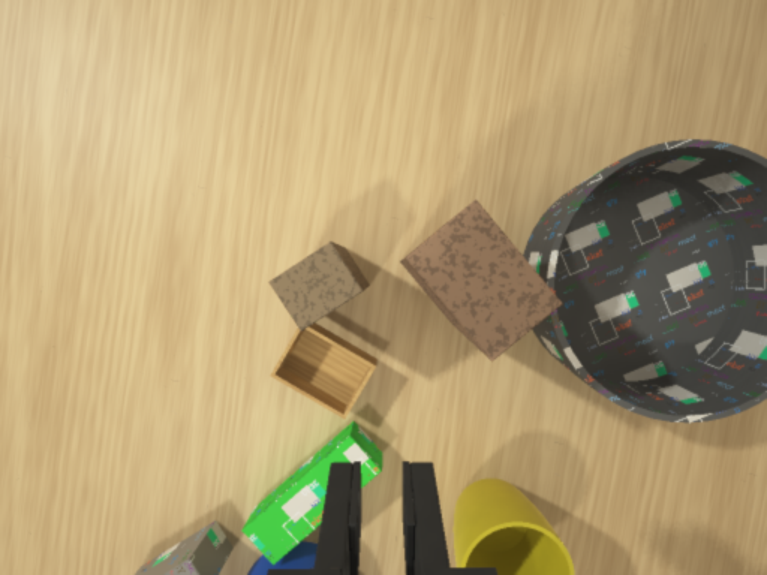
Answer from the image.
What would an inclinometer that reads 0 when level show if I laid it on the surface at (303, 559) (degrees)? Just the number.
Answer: 90
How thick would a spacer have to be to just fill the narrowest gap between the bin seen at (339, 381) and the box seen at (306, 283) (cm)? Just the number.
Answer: 0.8
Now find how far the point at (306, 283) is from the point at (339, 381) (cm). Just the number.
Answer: 12.5
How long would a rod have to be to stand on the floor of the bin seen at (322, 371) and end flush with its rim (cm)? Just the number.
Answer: 2.6
